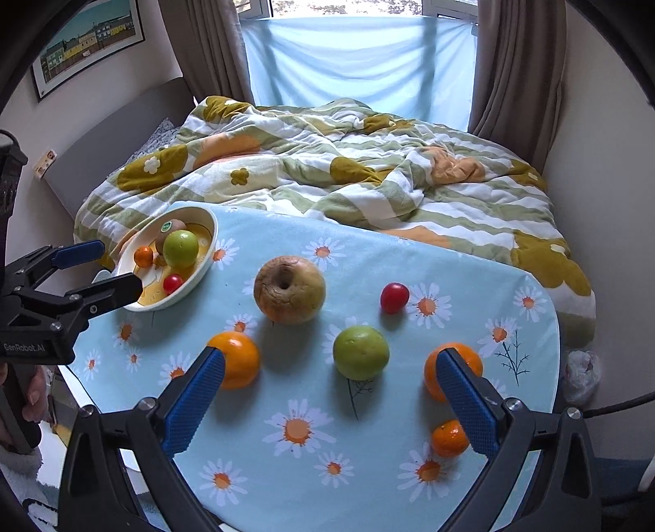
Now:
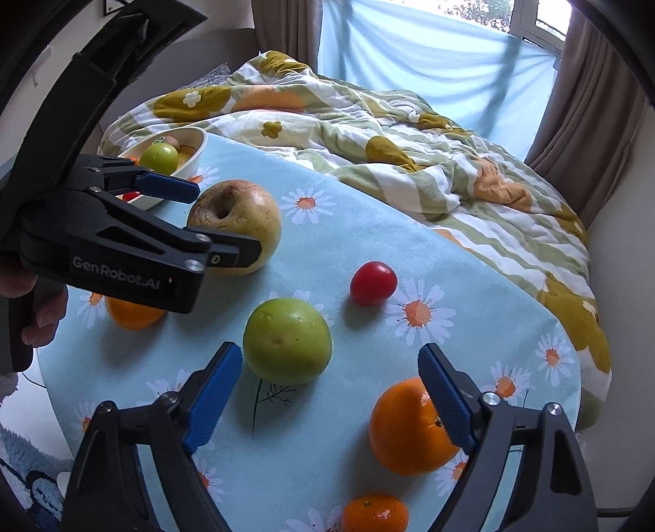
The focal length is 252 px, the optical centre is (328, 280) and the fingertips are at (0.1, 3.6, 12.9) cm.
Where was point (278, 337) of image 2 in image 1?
[362, 350]
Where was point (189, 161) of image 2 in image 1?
[213, 243]
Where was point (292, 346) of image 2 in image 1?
[371, 352]
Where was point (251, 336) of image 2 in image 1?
[343, 357]
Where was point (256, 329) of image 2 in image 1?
[345, 351]
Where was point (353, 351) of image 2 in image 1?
[396, 344]
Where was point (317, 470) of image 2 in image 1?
[405, 423]
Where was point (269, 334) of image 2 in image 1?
[356, 351]
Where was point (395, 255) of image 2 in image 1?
[399, 271]
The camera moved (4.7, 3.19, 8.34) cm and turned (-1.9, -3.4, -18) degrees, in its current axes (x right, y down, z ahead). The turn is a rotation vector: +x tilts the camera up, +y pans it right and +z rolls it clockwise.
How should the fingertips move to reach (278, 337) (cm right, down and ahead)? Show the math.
In image 1: (362, 350)
Lens distortion: small
With the camera's turn undone = (362, 350) rotated by (1.9, 3.4, 18) degrees = (355, 351)
Disparity in x = 355 - 278 = 77 px
Pixels from centre = 355 - 328 = 27 px
Depth = (focal length × move right - pixels from centre × move ahead) / disparity = (252 × 4.7 - 27 × 8.34) / 77 = (1184.4 - 225.18) / 77 = 959.22 / 77 = 12.5 cm
Right of the camera = (x - centre x) × depth / focal length = (278 - 328) × 12.5 / 252 = -2.5 cm
Down from the camera = (y - centre y) × depth / focal length = (337 - 280) × 12.5 / 252 = 2.8 cm
Offset = (right, down, depth) - fingertips = (-2.5, 2.8, 12.5) - (0.1, 3.6, 12.9) = (-2.6, -0.8, -0.4) cm
Between the fingers? maybe
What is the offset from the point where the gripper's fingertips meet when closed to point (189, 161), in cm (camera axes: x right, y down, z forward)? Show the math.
In image 1: (213, 243)
Lens distortion: too large to triangulate
Estimated depth ≈ 22.9 cm
Right of the camera ≈ -15.6 cm
Down from the camera ≈ -13.4 cm
Offset = (right, down, depth) - fingertips = (-15.6, -13.4, 22.9) - (0.1, 3.6, 12.9) = (-15.7, -17.0, 10.0) cm
Between the fingers? no
